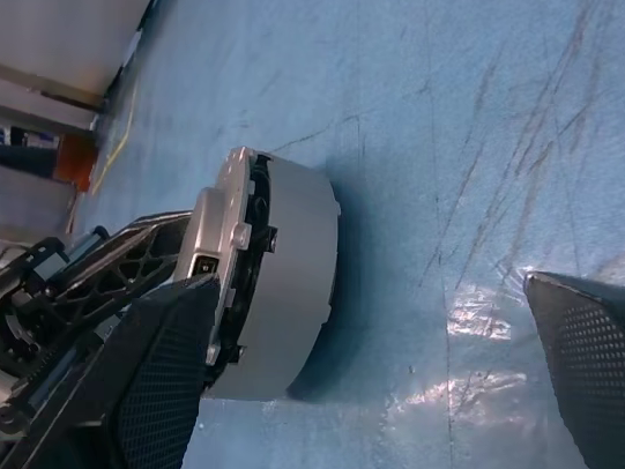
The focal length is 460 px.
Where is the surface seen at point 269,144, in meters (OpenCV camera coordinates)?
(-0.023, -0.049, 0.250)

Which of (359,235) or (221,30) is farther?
(221,30)

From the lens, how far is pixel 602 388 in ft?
0.237

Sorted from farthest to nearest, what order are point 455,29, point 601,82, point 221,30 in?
point 221,30 → point 455,29 → point 601,82

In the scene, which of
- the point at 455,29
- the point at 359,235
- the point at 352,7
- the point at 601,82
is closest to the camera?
the point at 601,82

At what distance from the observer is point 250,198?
144 mm

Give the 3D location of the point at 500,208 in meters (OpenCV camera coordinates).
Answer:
(0.049, -0.007, 0.117)

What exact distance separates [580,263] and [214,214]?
0.334ft

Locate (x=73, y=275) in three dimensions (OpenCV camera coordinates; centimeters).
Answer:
(-11.1, 1.9, 21.2)

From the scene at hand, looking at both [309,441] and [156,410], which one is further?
[309,441]

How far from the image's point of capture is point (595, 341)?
0.074 m

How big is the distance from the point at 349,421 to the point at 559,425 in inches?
2.94

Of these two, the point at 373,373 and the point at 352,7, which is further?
the point at 352,7

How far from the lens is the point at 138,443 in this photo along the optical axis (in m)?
0.066

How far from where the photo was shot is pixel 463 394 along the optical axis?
0.388 feet

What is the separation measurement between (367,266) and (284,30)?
164 mm

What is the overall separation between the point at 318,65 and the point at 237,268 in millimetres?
119

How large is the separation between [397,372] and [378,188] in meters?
0.063

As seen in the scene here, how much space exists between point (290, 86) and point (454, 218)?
14.2cm

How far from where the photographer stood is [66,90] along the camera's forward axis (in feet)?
2.960

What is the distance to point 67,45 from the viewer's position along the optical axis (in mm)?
779

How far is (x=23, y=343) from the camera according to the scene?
221 mm

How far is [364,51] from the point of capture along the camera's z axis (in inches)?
7.27
